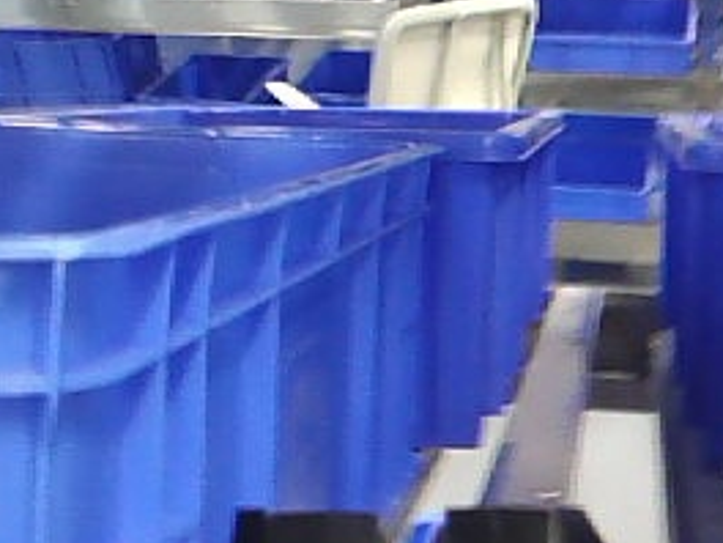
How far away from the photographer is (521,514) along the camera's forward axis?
11.8 centimetres

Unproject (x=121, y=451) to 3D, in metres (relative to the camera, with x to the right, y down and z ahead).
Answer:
(-0.053, 0.040, 0.301)

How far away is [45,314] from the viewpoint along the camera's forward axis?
0.269 metres

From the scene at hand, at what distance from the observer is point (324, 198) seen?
0.426 metres

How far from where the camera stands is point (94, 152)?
0.691 metres

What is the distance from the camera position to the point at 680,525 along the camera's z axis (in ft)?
2.049

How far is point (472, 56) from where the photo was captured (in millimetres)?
2313

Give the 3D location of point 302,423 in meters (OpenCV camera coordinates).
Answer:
(-0.019, 0.051, 0.453)

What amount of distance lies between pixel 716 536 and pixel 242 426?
0.949ft

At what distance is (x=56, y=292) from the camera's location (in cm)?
26.5

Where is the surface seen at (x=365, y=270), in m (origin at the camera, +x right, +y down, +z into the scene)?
(0.002, 0.000, 0.512)

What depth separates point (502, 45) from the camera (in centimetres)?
234.4

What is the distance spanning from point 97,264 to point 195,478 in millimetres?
80

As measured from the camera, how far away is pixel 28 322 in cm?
27.0
